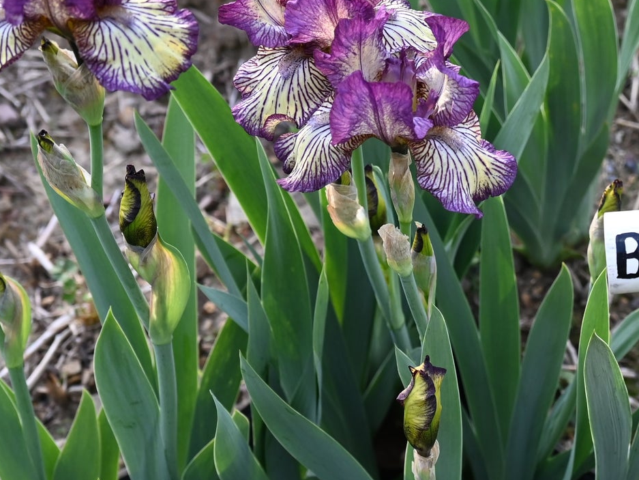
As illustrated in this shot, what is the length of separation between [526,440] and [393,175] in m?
0.59

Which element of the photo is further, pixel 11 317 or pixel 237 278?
pixel 237 278

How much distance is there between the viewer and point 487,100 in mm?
1528

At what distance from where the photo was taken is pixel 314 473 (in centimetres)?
136

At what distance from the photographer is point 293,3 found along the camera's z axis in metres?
1.04

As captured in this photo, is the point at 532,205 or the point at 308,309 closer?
the point at 308,309

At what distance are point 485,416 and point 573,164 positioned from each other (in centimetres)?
52

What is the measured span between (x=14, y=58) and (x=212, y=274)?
3.80 ft

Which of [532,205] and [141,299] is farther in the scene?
[532,205]

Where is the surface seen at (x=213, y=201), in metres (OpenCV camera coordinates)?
(-0.21, -0.08, 2.26)

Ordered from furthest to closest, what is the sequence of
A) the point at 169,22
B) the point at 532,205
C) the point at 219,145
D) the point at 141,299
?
the point at 532,205 → the point at 219,145 → the point at 141,299 → the point at 169,22

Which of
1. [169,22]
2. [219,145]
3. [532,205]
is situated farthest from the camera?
[532,205]

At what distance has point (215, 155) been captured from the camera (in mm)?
1502

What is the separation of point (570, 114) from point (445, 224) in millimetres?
296

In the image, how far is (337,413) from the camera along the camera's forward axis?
1.55m

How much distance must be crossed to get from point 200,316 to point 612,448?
99 cm

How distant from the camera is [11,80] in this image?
2512mm

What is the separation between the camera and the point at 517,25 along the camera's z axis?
1920 mm

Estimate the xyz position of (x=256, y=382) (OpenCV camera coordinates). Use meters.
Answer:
(-0.07, 0.16, 1.27)

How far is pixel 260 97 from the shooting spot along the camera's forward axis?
42.7 inches

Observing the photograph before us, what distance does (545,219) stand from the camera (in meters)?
1.89

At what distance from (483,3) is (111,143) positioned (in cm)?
88

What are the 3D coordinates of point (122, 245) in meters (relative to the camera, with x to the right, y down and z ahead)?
(-0.31, 0.01, 1.77)
